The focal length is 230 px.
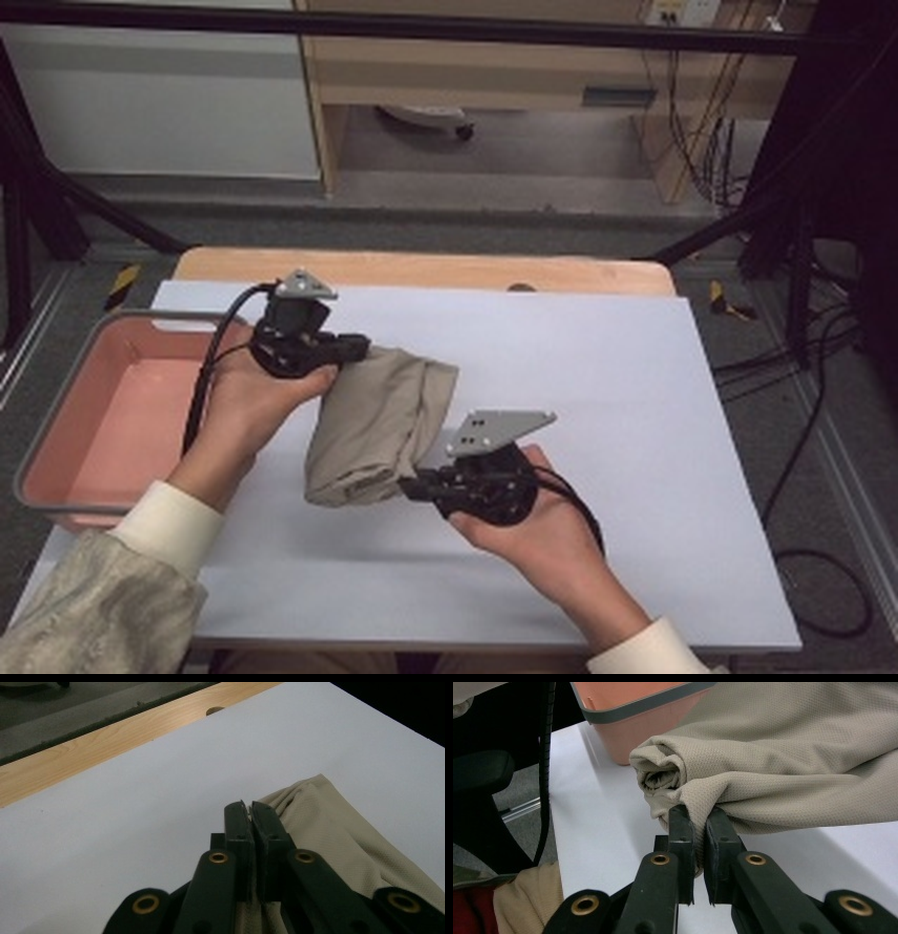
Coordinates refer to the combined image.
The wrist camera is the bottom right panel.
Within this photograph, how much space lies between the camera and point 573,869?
23.7cm

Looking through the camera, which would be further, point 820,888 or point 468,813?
point 468,813

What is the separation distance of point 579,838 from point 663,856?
219 mm

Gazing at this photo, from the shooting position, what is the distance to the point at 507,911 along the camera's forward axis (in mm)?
296

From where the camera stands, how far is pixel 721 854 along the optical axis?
0.075m

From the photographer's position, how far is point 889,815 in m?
0.096

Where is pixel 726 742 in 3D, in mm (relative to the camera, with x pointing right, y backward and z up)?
(28, -125, 36)

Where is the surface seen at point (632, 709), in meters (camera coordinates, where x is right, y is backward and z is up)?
(-0.049, -0.263, 0.113)

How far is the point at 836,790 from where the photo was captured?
10.5 centimetres

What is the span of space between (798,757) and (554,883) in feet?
1.092

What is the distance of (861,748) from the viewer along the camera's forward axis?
105mm

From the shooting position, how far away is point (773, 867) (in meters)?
0.066

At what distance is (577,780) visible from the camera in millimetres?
328

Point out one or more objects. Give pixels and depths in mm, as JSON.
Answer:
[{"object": "rolled fabric", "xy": [777, 749], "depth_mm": 123}]

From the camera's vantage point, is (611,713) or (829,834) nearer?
(829,834)

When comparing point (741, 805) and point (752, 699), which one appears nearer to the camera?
point (741, 805)

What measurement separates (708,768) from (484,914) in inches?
14.32

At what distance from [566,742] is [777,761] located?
38.2 centimetres
